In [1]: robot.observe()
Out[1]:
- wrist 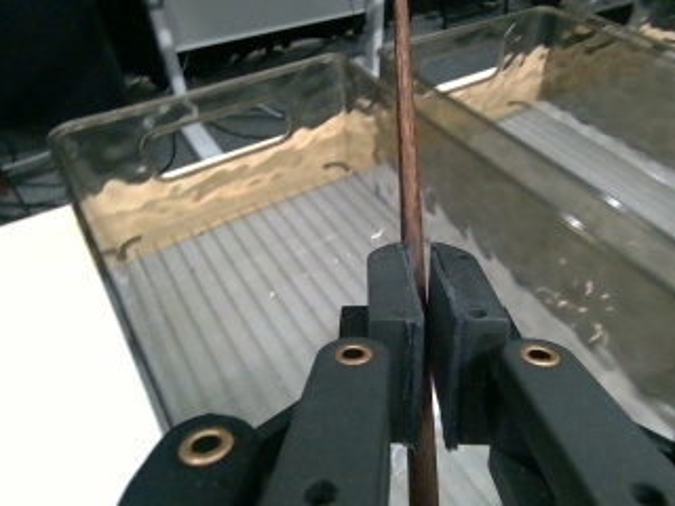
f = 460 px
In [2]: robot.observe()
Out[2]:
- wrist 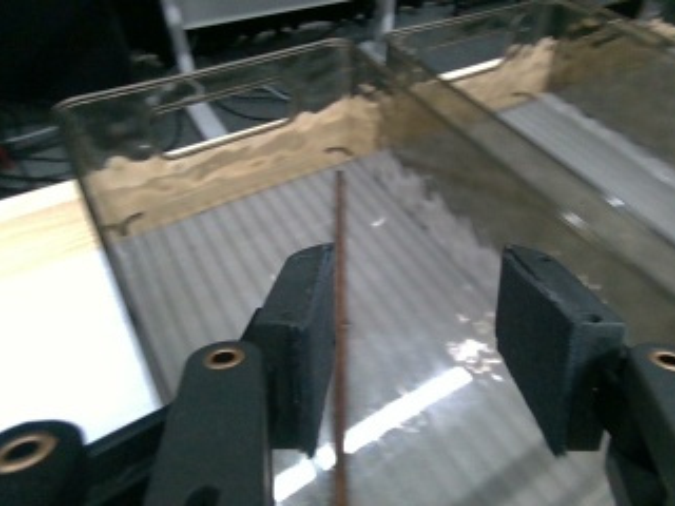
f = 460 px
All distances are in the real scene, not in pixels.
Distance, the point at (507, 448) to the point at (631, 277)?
approximately 8.6 centimetres
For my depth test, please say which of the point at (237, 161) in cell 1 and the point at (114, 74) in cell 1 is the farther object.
the point at (114, 74) in cell 1
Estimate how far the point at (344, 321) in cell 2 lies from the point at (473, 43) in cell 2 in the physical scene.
approximately 22.2 centimetres
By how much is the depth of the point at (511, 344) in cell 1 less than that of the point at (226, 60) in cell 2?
169.1 centimetres
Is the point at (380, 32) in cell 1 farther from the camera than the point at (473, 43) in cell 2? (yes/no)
yes
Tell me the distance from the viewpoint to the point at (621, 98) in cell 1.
approximately 30.4 centimetres
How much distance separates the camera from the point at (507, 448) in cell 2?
approximately 18.5 centimetres
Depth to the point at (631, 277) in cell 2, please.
approximately 15.3 centimetres
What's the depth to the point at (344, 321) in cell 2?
approximately 22.7 centimetres
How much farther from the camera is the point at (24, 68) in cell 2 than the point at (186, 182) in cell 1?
104.3 centimetres
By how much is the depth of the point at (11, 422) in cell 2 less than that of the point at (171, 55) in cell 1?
120.6 centimetres
